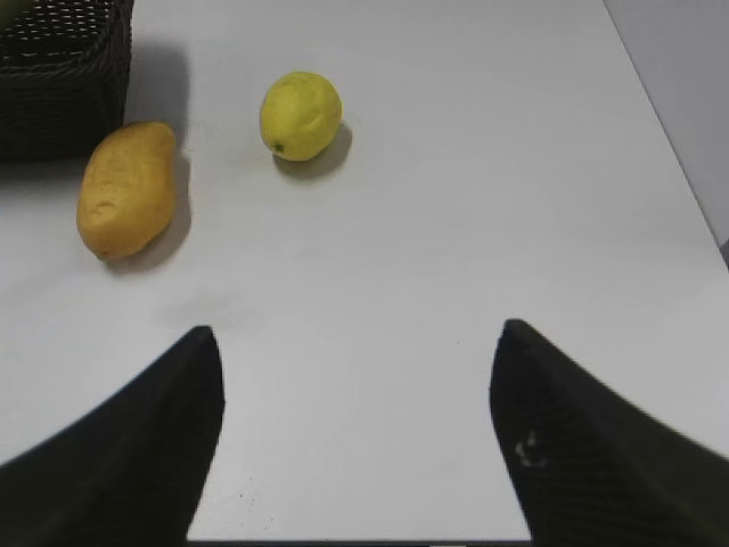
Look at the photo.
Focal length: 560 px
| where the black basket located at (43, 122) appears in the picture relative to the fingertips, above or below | Above |
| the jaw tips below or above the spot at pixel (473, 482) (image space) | Above |
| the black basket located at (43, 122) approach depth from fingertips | 0.355 metres |
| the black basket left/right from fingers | Left 0.244 metres |
